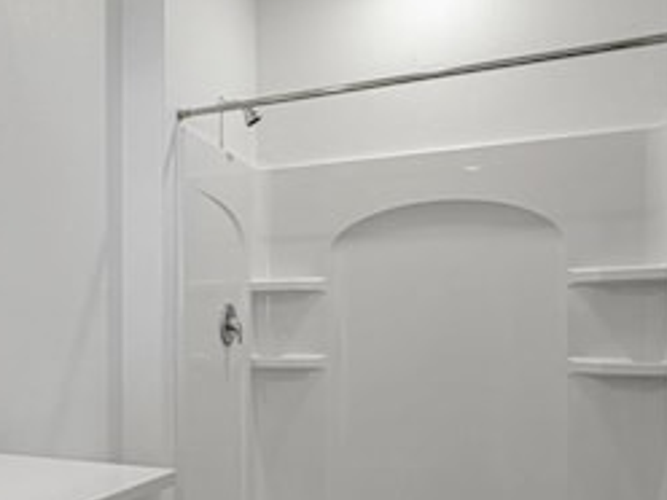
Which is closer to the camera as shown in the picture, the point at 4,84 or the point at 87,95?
the point at 4,84

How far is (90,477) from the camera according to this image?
135cm

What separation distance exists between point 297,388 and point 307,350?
0.15 meters

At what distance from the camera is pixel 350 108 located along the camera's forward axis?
316cm

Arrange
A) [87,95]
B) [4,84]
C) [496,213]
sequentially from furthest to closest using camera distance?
[496,213] > [87,95] > [4,84]

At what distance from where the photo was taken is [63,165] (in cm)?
207

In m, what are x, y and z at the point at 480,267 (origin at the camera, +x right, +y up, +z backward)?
(0.48, -0.08, -2.97)

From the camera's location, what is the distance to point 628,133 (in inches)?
113

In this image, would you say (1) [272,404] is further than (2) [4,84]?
Yes

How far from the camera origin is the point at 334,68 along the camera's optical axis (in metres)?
3.23

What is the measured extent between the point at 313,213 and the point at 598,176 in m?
0.95

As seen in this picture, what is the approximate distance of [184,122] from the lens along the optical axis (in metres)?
2.47

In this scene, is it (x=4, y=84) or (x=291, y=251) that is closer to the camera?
(x=4, y=84)

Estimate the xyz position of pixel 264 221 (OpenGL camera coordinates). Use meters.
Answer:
(-0.29, 0.11, -3.11)

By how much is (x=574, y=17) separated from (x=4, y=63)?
2.07 m

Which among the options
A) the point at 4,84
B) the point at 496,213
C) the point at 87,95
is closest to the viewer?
the point at 4,84

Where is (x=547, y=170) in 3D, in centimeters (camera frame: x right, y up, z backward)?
(68, 25, -291)

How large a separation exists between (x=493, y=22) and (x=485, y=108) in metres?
0.33

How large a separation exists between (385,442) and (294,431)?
0.34m

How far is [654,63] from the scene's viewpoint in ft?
9.74

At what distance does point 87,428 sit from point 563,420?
1.64 meters

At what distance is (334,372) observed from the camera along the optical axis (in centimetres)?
300

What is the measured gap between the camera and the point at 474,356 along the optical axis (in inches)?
116
